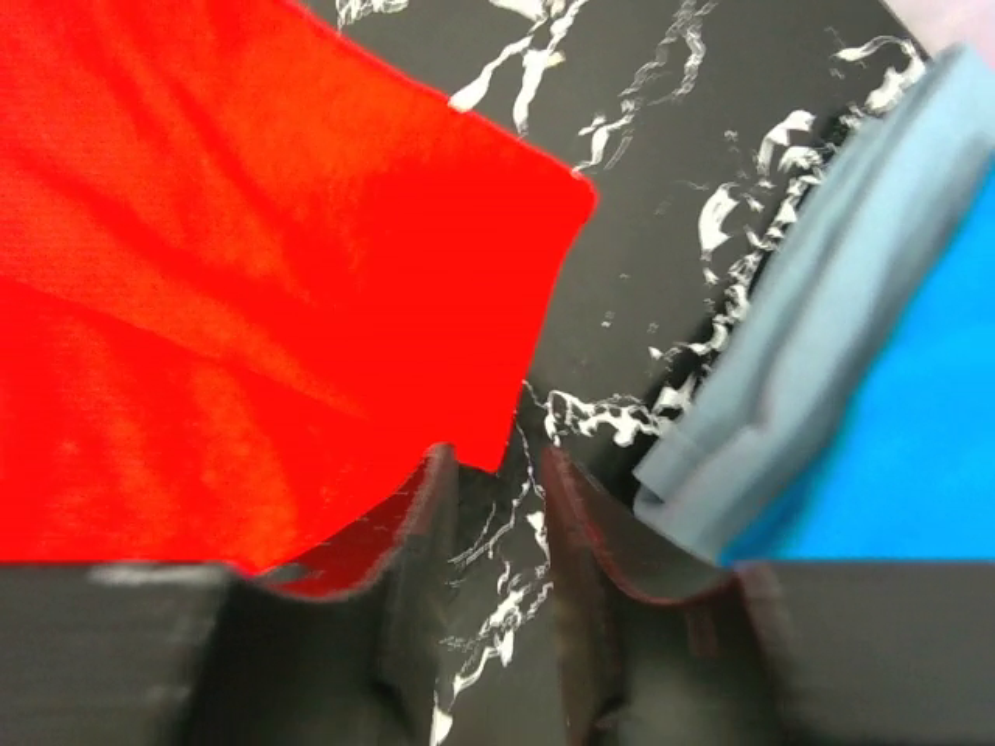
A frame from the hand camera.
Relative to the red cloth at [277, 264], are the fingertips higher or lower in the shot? lower
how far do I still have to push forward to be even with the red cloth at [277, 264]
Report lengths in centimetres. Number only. 6.7
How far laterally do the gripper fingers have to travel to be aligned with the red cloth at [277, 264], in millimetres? left by 68
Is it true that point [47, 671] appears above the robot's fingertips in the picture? no
